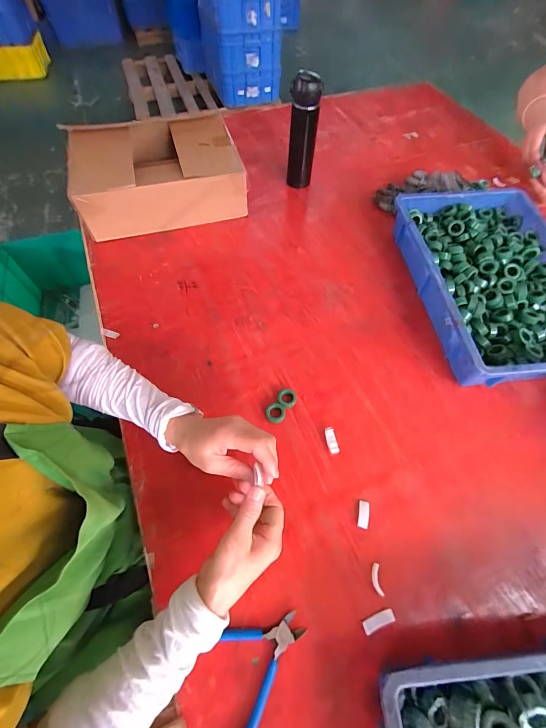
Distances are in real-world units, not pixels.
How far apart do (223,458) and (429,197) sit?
2.271ft

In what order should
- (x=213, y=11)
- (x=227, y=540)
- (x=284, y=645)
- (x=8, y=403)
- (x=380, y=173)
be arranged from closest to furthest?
(x=8, y=403), (x=227, y=540), (x=284, y=645), (x=380, y=173), (x=213, y=11)

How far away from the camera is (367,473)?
0.47 meters

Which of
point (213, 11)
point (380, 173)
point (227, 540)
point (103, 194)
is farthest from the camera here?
point (213, 11)

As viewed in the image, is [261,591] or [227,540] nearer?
[227,540]

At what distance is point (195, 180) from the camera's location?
2.068 ft

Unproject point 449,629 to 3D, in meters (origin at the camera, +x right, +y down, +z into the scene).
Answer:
(0.216, 0.325, 0.391)

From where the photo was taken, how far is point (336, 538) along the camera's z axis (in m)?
0.43

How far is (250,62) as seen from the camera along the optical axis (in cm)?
205.7

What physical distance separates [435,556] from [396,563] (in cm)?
5.5

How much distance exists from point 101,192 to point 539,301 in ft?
2.76

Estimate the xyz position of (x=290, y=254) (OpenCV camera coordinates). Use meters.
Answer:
(0.037, -0.239, 0.697)

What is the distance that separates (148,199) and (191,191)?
0.09 metres

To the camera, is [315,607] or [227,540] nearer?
[227,540]

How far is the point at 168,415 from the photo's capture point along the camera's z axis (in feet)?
1.29

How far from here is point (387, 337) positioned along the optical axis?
59.9cm

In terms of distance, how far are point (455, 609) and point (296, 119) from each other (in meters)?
0.90

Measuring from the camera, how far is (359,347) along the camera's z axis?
0.58 meters

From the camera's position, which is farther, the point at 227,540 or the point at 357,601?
the point at 357,601

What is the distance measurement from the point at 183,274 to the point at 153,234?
0.447ft

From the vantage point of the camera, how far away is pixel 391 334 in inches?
23.74

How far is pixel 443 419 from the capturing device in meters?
0.52

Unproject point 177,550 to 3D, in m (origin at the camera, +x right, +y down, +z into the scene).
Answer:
(-0.125, 0.244, 0.419)
